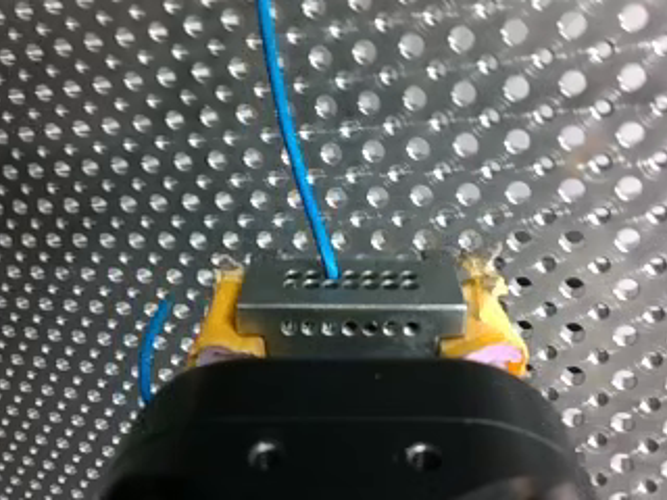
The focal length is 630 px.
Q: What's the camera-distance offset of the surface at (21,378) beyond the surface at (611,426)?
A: 15.4 centimetres
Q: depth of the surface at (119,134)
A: 32.6 centimetres
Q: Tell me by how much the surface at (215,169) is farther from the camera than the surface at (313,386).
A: 22.4 centimetres
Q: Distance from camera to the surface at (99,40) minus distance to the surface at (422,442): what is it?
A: 24.4 centimetres
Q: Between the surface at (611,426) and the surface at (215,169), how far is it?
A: 21.4 centimetres
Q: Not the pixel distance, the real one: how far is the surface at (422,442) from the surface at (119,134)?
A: 29.0 centimetres
